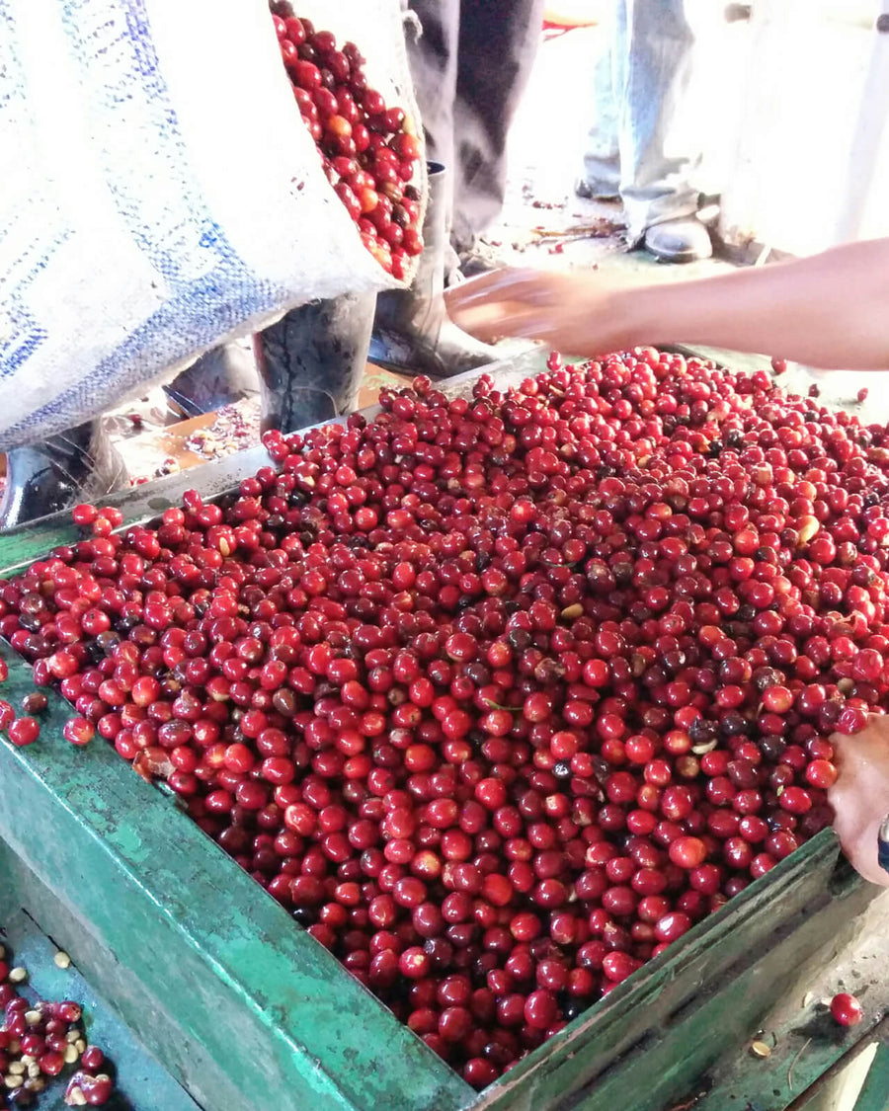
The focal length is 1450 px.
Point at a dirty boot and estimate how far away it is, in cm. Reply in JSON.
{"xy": [313, 361], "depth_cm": 185.0}
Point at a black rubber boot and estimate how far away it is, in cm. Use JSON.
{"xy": [424, 307], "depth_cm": 214.2}
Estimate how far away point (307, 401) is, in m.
1.880
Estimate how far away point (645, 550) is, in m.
1.434
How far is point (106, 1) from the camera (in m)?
1.214
